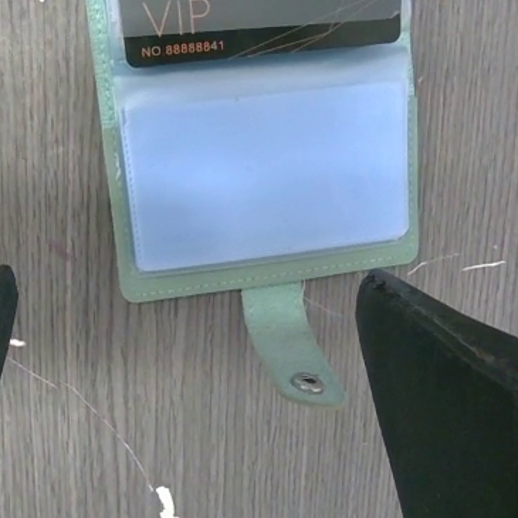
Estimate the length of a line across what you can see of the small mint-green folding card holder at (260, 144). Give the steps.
True size ≈ 10.4 cm
Edge pixels: (103, 136), (417, 127)
Size in pixels = √((417 − 103)² + (136 − 127)²) = 314 px
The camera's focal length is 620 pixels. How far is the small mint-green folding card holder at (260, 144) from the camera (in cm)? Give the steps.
Depth = focal length × true size ÷ size in pixels = 620 × 10.4 ÷ 314 = 20.5 cm
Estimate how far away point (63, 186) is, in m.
0.198
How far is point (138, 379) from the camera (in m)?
0.215
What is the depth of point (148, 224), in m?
0.195
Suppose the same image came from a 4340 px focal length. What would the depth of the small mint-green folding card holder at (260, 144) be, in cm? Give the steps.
Depth = focal length × true size ÷ size in pixels = 4340 × 10.4 ÷ 314 = 143.7 cm
